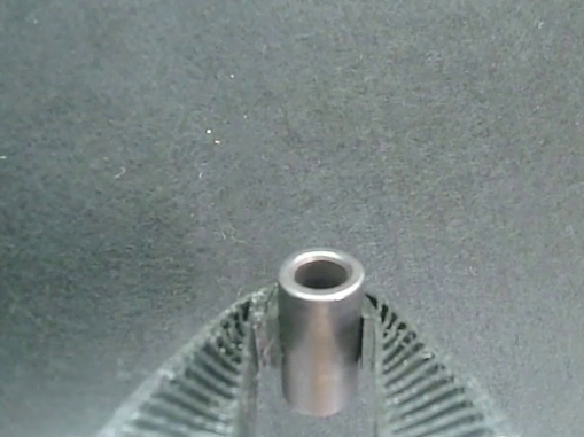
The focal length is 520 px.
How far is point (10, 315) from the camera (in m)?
0.149
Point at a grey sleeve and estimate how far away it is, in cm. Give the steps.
Pixel: (320, 349)
Endpoints: (321, 250), (321, 416)
Size in the image = 416 - 250 = 166 px
True size ≈ 4.0 cm
Distance = focal length * true size / size in the image = 520 * 4.0 / 166 = 12.5 cm
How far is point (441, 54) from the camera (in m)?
0.205
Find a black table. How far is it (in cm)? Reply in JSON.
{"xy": [484, 102], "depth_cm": 21.1}
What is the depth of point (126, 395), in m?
0.158
